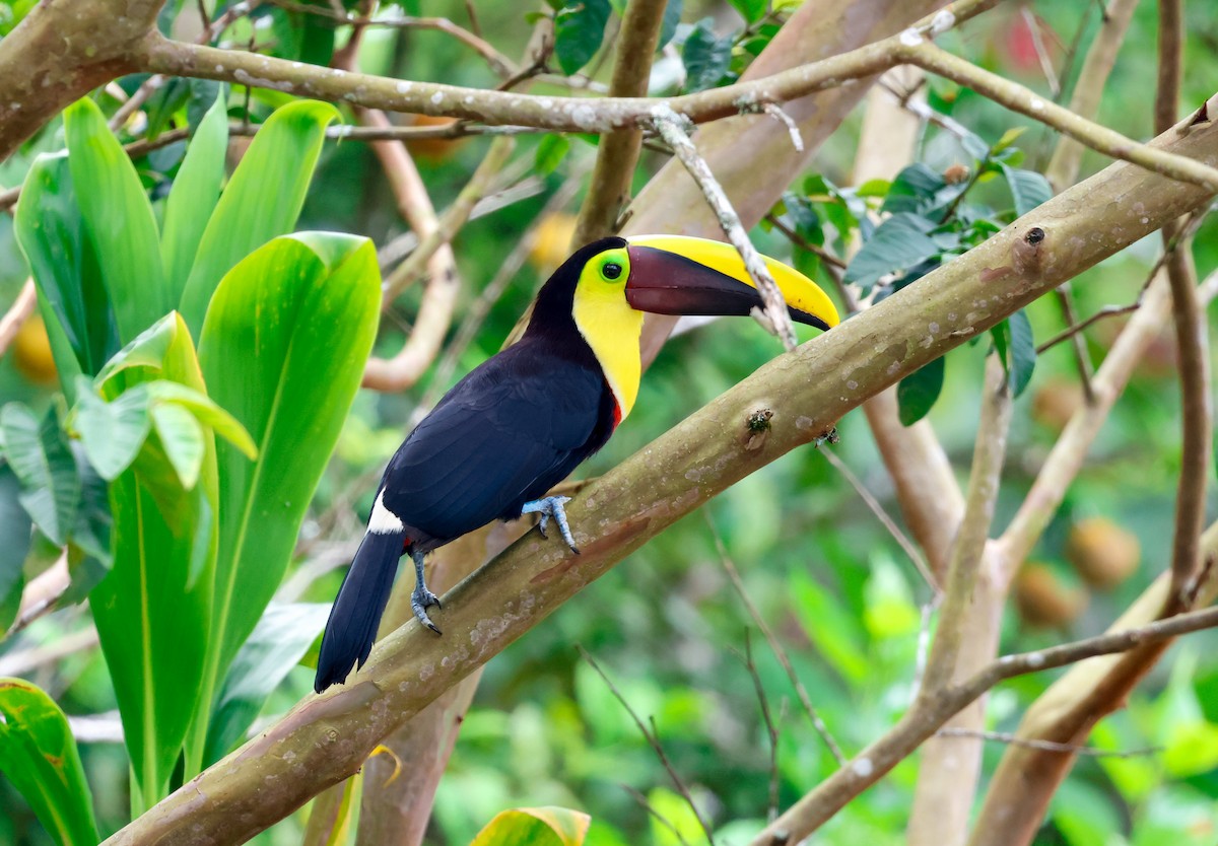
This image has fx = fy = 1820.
Whats the length of the long pointed leaf @ <156, 573>
Tell me briefly.
About 0.35 m, I think.

Does the long pointed leaf @ <156, 573> fit in 0.13 m of space side to side?
Yes

Is the green leaf @ <282, 401>'s width under 0.15 m?
Yes

What's the camera's distance to the long pointed leaf @ <156, 573>? Tell me briefly.
It's about 1.31 m away.

